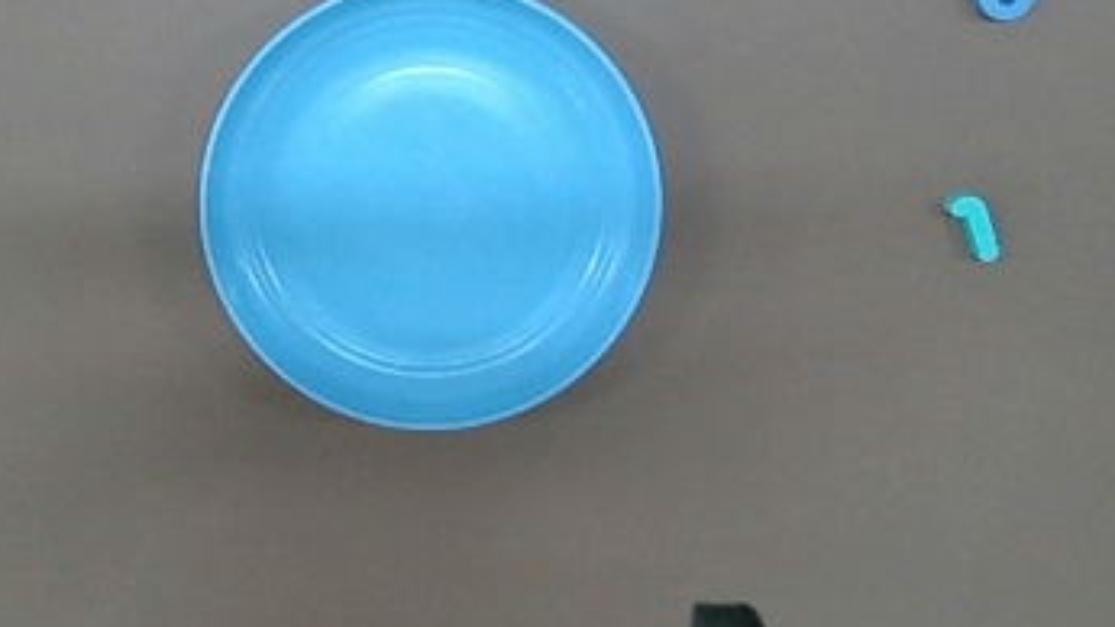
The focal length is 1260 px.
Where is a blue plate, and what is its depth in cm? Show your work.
Pixel: (434, 163)
Opposite edges: (201, 203), (660, 203)
Size in the image = 660 - 201 = 459 px
True size ~ 19.7 cm
Distance = focal length * true size / size in the image = 1260 * 19.7 / 459 = 54.1 cm
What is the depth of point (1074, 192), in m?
0.560
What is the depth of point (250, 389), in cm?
57.4
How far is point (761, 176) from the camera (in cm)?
55.9
